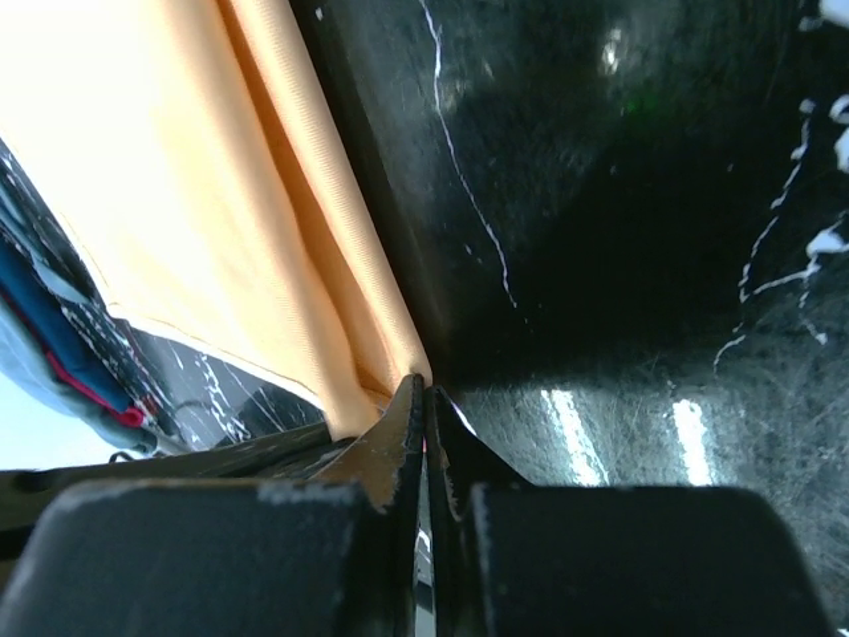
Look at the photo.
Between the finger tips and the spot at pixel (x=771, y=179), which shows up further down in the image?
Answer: the finger tips
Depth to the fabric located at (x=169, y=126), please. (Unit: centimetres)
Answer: 15.4 centimetres
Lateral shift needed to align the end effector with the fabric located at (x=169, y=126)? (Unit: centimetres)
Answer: left by 7.6 centimetres
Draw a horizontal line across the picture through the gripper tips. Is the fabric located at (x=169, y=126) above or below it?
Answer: above
